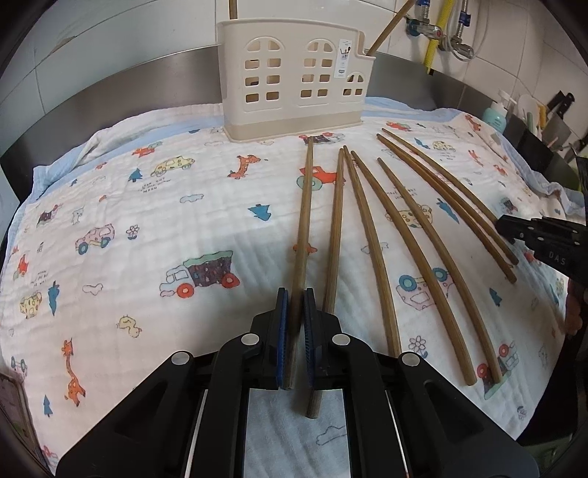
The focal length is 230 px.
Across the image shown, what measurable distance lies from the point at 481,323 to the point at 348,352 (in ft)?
0.42

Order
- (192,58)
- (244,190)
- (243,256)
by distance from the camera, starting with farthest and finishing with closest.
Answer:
(192,58) > (244,190) > (243,256)

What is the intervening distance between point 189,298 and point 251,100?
7.80 inches

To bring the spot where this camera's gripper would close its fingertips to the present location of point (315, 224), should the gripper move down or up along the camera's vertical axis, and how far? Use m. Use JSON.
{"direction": "up", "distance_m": 0.045}

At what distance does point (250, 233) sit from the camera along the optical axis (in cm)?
15.7

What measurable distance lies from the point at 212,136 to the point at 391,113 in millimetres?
320

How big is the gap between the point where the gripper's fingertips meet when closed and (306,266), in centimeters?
2.2

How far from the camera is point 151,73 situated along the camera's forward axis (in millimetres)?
208

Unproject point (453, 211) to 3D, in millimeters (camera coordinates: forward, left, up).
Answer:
(189, -158, 27)

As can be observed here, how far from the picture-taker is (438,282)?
140 millimetres

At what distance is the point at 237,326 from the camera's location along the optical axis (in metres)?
0.12

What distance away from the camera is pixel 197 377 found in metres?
0.06

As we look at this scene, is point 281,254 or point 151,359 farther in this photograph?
point 281,254

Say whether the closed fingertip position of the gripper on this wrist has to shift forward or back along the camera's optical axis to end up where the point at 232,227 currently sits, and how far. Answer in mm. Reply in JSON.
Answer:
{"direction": "forward", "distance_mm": 28}

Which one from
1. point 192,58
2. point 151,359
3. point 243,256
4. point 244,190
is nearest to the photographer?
point 151,359

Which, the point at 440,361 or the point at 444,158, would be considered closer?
the point at 440,361

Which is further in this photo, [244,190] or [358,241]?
[244,190]

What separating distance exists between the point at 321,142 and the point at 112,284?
0.25m

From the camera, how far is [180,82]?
0.24 metres

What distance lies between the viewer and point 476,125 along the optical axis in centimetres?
36.3

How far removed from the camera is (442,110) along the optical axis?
1.352 ft

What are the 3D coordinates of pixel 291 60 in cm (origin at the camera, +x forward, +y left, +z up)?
(17.9, 0.5, 18.0)

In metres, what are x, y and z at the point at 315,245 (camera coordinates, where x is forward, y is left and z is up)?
(0.154, -0.013, -0.005)

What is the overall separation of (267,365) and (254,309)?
5.8cm

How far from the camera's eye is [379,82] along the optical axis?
354 millimetres

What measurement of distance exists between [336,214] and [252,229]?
6.4 centimetres

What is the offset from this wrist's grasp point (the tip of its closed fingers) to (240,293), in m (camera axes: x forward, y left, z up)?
(-0.002, 0.033, 0.002)
